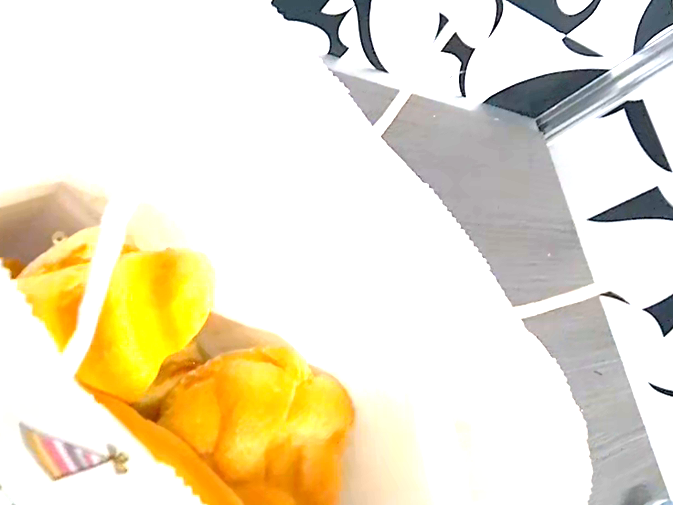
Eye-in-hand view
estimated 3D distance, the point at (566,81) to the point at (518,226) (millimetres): 221
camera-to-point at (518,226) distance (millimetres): 781
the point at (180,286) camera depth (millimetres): 233
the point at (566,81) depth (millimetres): 851
